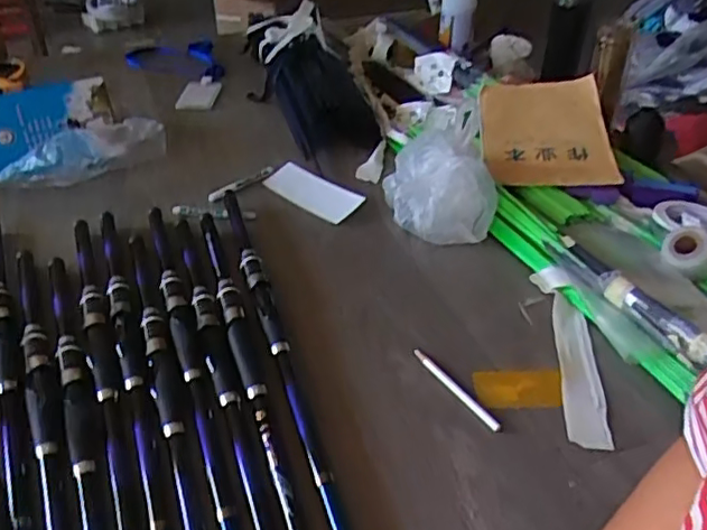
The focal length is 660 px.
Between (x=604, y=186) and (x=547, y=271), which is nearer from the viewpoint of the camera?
(x=547, y=271)

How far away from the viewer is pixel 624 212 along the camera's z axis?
0.931 metres

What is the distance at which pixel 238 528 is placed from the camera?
54.7 centimetres

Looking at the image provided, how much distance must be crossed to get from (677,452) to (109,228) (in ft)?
2.386

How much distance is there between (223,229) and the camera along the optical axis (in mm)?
941

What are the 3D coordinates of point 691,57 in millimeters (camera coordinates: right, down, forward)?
(1233, -757, 2445)

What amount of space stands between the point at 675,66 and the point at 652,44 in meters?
0.135

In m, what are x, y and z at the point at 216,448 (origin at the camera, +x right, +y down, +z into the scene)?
(-0.126, 0.170, 0.608)

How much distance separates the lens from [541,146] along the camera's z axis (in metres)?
1.025

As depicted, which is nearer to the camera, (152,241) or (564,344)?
(564,344)

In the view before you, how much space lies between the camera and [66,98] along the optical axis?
3.570 feet

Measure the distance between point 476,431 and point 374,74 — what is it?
930 millimetres

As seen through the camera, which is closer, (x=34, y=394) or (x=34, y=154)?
(x=34, y=394)

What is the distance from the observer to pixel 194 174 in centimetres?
112.5

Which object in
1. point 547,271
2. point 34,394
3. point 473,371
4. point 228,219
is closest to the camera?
point 34,394

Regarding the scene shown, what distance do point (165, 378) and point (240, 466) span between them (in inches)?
5.45

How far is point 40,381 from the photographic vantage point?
668mm

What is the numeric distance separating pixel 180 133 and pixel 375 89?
1.321 ft

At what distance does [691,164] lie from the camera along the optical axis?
4.053ft

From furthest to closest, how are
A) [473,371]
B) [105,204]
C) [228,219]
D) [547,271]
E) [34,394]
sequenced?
1. [105,204]
2. [228,219]
3. [547,271]
4. [473,371]
5. [34,394]

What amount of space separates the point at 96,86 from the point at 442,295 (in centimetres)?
69.3

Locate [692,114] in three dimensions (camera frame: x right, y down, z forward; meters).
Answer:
(1.288, -0.571, 2.548)

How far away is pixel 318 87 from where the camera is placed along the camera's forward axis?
1.310 m
